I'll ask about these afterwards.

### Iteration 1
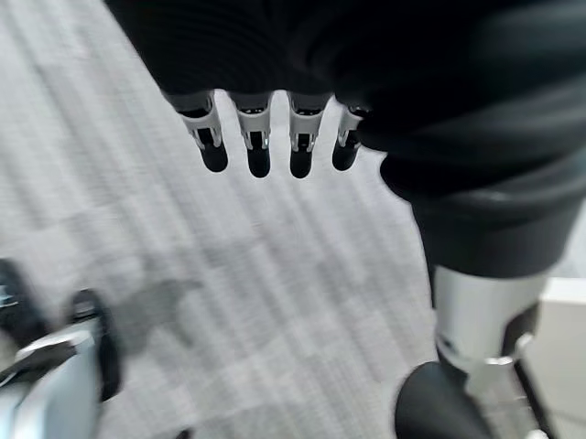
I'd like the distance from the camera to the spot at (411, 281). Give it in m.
approx. 0.926 meters

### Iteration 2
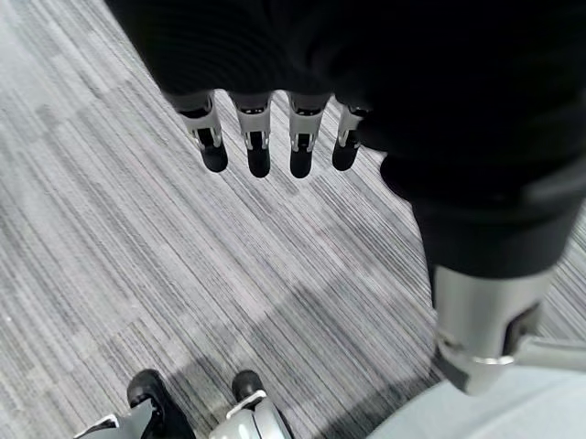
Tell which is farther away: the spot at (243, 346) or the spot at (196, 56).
the spot at (243, 346)
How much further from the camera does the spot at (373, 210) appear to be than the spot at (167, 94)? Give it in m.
approx. 0.556 meters
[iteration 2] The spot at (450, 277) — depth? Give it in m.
approx. 0.082 meters
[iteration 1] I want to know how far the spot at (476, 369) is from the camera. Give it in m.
approx. 0.095 meters
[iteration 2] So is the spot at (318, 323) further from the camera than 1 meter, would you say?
nope
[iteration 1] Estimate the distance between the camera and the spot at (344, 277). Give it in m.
approx. 0.791 meters
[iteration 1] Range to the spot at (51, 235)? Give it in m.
approx. 0.522 meters
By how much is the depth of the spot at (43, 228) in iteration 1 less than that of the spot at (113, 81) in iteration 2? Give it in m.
0.160 meters
